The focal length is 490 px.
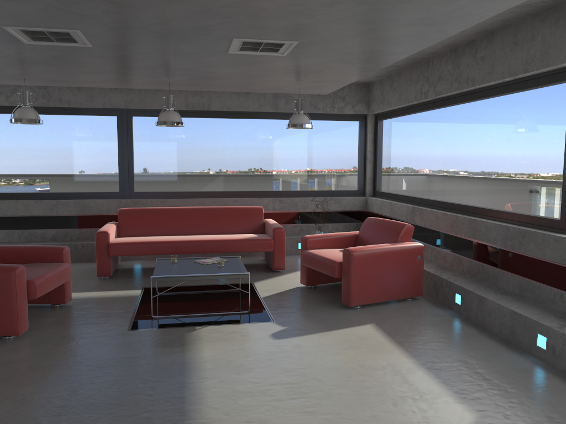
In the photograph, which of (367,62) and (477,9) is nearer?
(477,9)

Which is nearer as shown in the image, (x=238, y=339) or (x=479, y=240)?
(x=238, y=339)

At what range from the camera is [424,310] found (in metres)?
5.33

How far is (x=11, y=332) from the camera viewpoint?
14.3ft

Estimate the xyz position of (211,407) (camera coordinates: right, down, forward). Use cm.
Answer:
(-47, 128, 321)

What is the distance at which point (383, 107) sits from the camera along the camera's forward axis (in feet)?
26.7

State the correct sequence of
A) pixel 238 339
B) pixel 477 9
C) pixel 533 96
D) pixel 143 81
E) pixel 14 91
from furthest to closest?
pixel 14 91, pixel 143 81, pixel 533 96, pixel 238 339, pixel 477 9

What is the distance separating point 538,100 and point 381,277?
7.84ft

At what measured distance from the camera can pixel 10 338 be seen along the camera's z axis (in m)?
4.43

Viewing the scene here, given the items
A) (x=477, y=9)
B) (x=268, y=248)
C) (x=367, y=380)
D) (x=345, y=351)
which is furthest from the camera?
(x=268, y=248)

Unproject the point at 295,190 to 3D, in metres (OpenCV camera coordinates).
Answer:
(0.22, -0.39, 8.84)

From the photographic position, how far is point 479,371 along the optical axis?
3782 mm

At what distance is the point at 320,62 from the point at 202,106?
3581 millimetres

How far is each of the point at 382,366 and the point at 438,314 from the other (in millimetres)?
1597

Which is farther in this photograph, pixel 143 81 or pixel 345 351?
pixel 143 81

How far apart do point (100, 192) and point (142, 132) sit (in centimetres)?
122

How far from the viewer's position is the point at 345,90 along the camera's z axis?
8.67 metres

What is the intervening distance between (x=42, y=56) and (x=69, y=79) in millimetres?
1478

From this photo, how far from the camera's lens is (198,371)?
12.3 feet

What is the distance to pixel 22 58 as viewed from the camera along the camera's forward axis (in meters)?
5.01

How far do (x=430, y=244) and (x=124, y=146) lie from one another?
5.09m

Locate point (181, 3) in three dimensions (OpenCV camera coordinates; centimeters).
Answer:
(-66, -137, 321)

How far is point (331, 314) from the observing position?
16.9 feet
